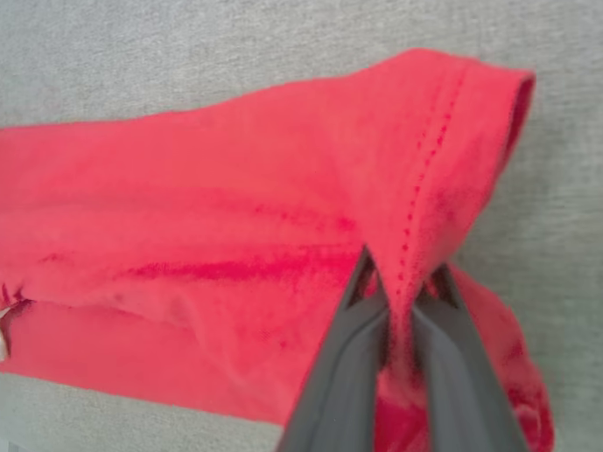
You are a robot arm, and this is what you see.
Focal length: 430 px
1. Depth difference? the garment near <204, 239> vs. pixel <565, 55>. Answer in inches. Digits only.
3.0
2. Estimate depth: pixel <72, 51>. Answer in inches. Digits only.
10.9
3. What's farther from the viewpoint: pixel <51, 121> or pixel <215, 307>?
pixel <51, 121>
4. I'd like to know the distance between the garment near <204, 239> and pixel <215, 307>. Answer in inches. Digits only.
1.1
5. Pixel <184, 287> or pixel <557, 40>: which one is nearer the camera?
pixel <557, 40>
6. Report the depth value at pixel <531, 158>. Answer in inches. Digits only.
5.0
